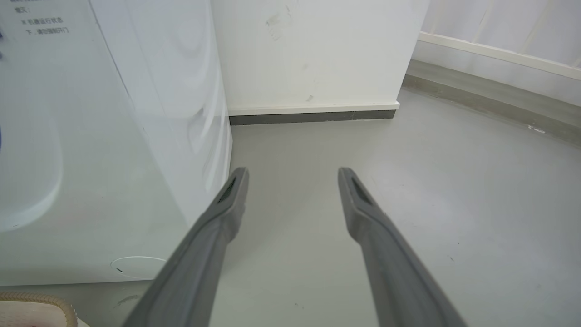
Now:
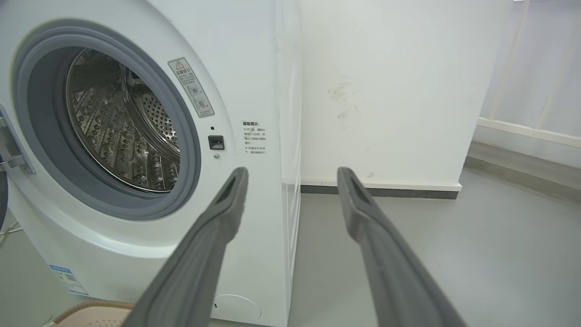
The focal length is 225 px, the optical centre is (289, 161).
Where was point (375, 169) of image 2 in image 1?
[313, 90]
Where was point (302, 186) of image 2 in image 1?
[231, 117]
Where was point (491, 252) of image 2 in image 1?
[424, 167]
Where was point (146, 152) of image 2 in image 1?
out of view
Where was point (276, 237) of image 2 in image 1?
[159, 182]
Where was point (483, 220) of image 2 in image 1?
[417, 136]
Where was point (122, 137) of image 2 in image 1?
out of view
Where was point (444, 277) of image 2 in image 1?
[380, 195]
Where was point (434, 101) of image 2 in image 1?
[377, 0]
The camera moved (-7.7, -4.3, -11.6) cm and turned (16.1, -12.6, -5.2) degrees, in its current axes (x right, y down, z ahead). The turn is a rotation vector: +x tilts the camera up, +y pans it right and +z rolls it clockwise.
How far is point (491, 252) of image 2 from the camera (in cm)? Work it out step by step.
Match in image 1: (424, 167)
Lens distortion: too large to triangulate
Estimated depth ~ 71.4 cm
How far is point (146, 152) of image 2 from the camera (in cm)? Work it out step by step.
Match in image 1: out of view, so can't triangulate
Estimated depth ~ 72.4 cm
